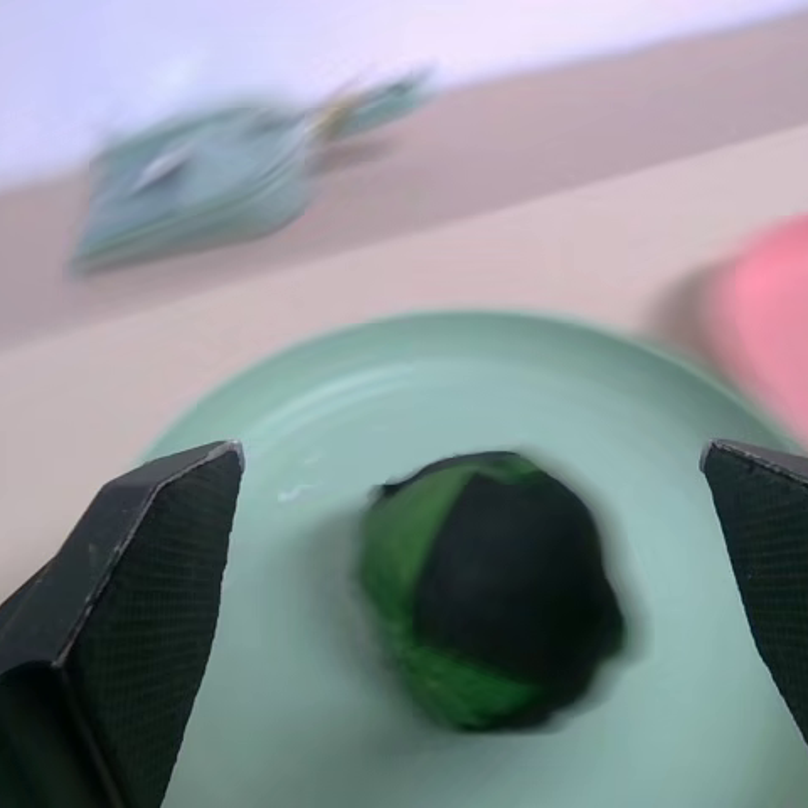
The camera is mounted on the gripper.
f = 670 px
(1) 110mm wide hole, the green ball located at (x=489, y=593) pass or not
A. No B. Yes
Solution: B. Yes
